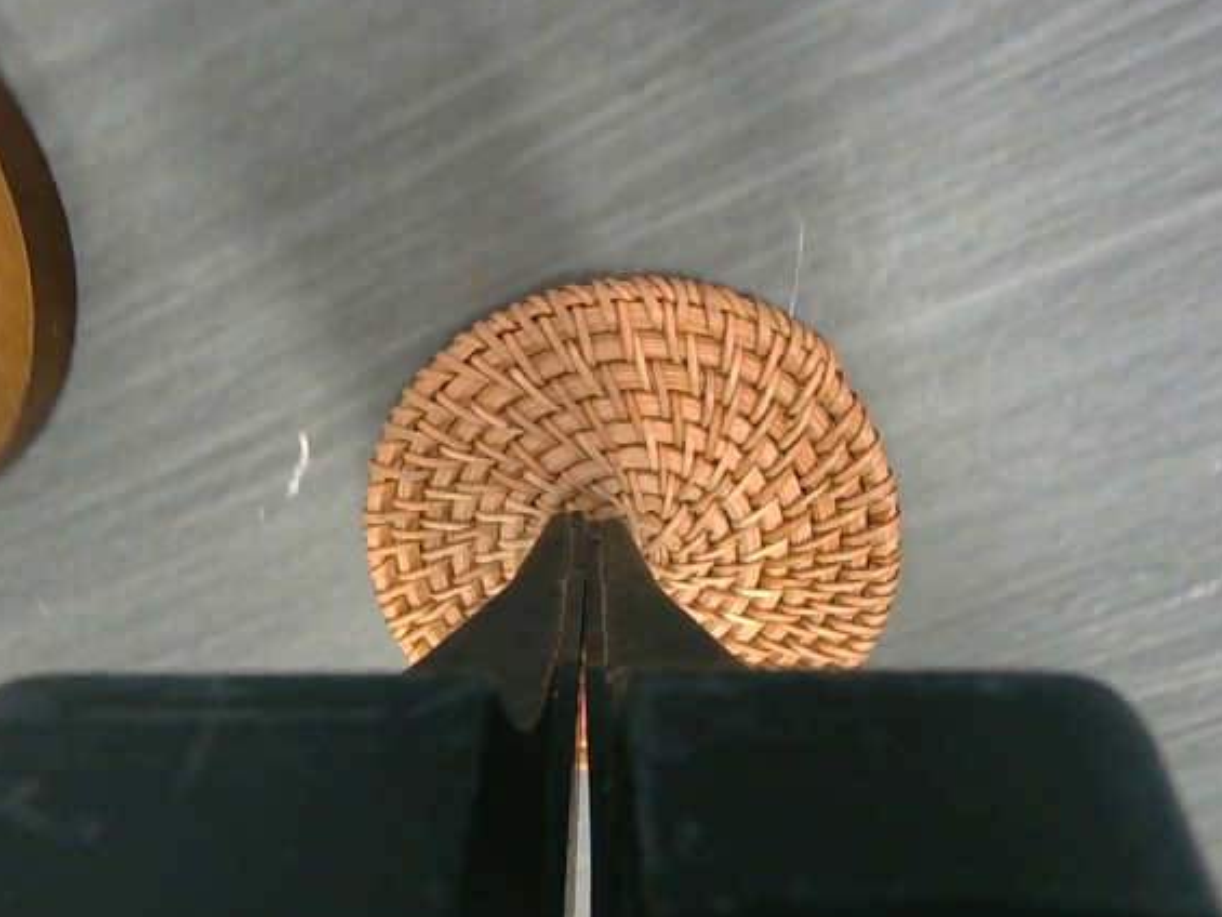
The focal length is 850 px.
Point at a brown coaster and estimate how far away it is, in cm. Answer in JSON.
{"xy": [669, 403], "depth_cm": 14.4}
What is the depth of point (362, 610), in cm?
16.5
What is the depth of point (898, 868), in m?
0.030
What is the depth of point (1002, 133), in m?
0.133
